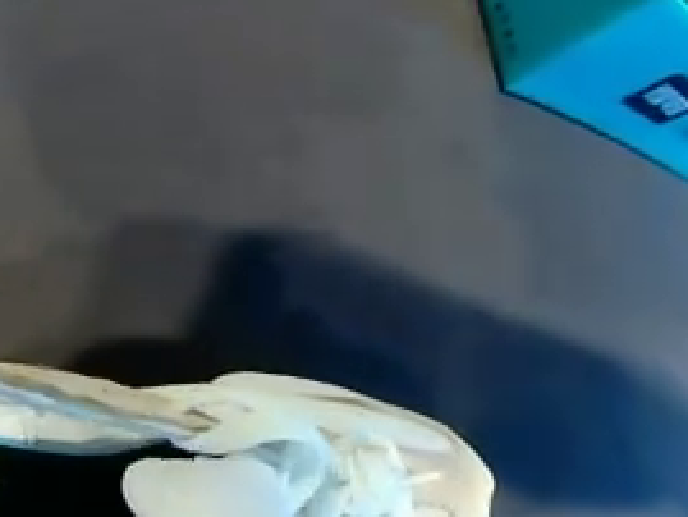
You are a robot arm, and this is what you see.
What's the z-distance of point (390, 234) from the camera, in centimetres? 27.3
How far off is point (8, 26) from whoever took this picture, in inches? 8.5
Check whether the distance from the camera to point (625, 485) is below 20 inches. Yes.
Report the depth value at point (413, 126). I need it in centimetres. 30.0
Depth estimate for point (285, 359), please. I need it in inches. 9.1
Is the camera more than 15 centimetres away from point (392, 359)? Yes.
